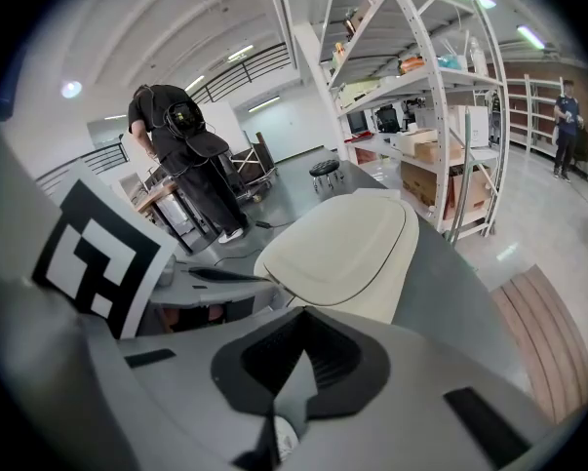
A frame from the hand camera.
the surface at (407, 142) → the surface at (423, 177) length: 33.7 cm
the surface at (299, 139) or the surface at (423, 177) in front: The surface at (423, 177)
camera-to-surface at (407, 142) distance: 56.8 cm
